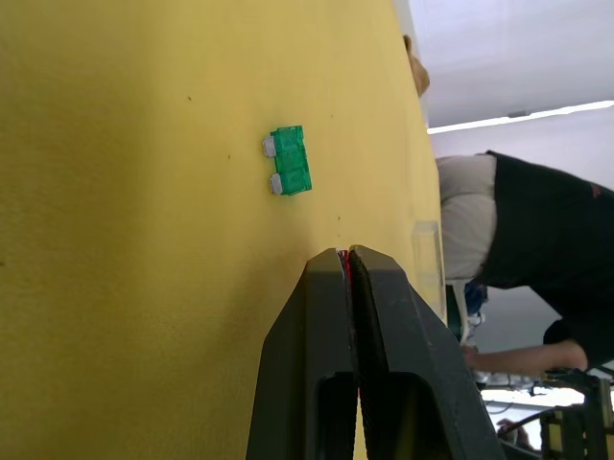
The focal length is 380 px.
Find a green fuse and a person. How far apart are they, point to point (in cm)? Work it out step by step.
Green fuse: pixel (289, 160), depth ≈ 11.9 cm
Person: pixel (524, 240), depth ≈ 89.7 cm
Difference across the image ≈ 52.9 cm
Depth difference = 89.7 - 11.9 = 77.8 cm
Total distance = sqrt(difference across the image^2 + depth difference^2) = sqrt(52.9^2 + 77.8^2) = 94.1 cm
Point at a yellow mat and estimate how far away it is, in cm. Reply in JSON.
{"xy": [145, 240], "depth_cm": 7.4}
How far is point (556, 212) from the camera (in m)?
0.90
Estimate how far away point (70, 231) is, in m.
0.06
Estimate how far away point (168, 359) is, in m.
0.07
